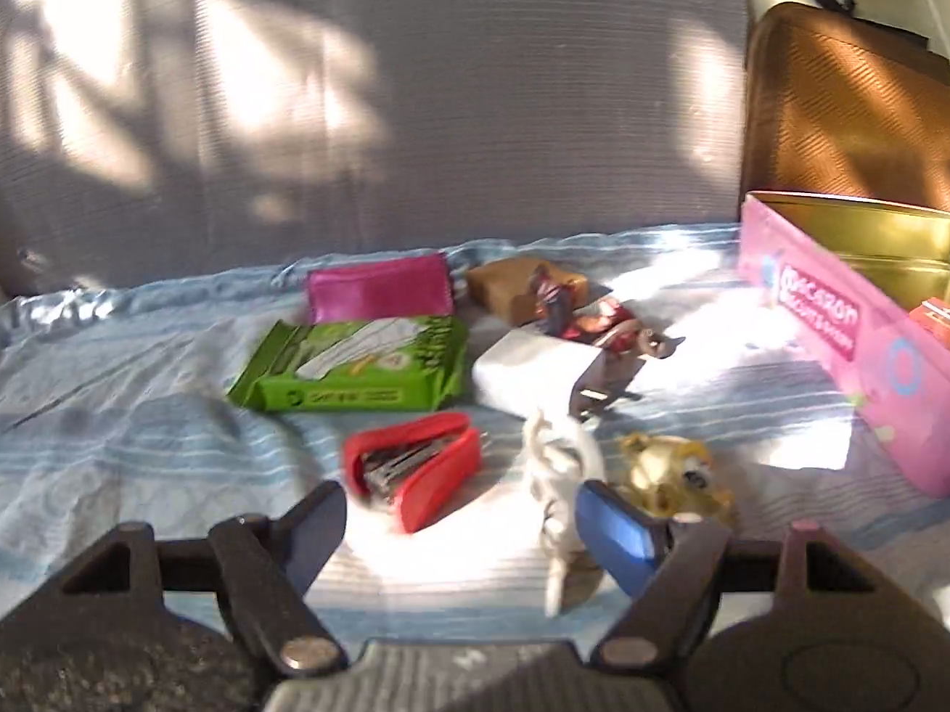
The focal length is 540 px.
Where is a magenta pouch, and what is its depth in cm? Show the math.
Pixel: (410, 284)
Edge pixels: (308, 292), (450, 284)
Span in the image = √((450 − 308)² + (292 − 284)²) = 142 px
Physical span ≈ 9.7 cm
Depth = focal length × physical span ÷ span in the image = 540 × 9.7 ÷ 142 = 36.9 cm
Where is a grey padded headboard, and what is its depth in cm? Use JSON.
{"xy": [200, 67], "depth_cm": 35.3}
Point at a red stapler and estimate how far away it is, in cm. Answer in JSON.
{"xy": [414, 467], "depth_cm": 21.6}
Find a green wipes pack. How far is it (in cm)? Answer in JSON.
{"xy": [385, 362], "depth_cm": 28.2}
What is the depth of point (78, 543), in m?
0.198
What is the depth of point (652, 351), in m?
0.305
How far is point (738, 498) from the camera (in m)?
0.207
